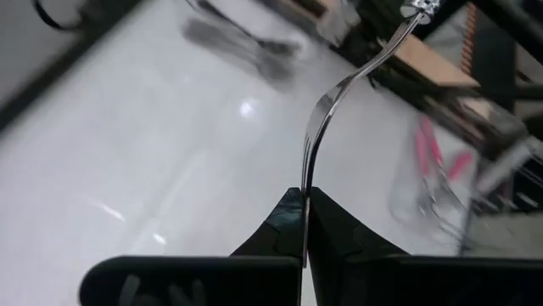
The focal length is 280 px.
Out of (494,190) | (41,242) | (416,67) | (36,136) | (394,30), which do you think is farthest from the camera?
(416,67)

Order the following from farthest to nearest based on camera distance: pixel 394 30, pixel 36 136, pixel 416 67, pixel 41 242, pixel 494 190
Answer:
pixel 416 67
pixel 494 190
pixel 394 30
pixel 36 136
pixel 41 242

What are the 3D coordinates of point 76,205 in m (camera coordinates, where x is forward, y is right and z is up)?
(0.367, -0.265, -0.067)

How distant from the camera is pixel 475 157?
0.581 metres

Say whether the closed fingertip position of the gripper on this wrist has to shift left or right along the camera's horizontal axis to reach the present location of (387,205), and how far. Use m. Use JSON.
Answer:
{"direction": "right", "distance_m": 0.195}

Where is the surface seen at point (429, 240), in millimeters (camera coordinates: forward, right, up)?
(495, 283, -155)

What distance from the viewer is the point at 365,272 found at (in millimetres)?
47

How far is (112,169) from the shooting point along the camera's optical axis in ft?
1.281

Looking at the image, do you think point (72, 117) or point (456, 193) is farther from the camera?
point (456, 193)

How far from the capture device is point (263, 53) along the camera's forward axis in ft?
1.649

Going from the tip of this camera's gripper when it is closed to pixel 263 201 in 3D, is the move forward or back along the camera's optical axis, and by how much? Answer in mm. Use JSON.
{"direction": "forward", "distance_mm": 327}

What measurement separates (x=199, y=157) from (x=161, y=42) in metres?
0.211

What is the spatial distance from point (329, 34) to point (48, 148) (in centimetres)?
51.2

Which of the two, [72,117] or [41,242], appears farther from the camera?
[72,117]

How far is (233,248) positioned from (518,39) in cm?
86.4

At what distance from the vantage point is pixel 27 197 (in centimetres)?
35.4

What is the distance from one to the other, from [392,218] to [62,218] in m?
0.508

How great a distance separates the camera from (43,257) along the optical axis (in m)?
0.342

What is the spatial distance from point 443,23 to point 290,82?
598mm

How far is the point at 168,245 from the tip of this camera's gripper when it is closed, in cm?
33.3

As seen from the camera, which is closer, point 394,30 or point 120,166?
point 120,166

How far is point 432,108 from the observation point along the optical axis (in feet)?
1.893

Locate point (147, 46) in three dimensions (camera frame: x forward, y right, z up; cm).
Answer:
(45.6, -21.1, 18.2)

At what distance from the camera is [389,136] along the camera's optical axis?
54.0cm

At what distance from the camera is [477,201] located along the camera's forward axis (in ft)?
1.789

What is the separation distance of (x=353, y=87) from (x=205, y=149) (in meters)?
0.316

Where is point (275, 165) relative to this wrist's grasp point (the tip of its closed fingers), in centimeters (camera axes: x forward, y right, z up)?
(34.9, -0.7, 0.3)
